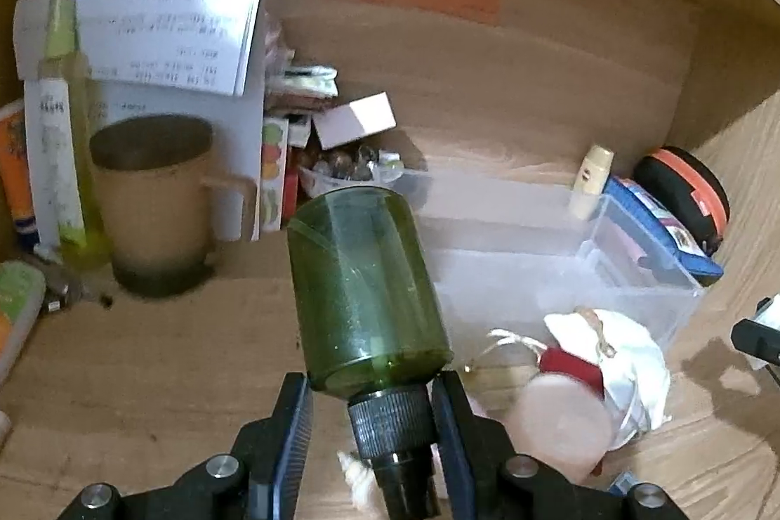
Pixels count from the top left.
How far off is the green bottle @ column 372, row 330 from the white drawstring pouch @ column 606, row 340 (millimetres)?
204 millimetres

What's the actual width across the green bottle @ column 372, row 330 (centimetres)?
3.7 centimetres

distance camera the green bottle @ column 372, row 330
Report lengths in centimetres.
10.2 centimetres

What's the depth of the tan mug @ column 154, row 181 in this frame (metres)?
0.240 metres

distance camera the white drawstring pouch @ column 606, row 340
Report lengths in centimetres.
23.9 centimetres

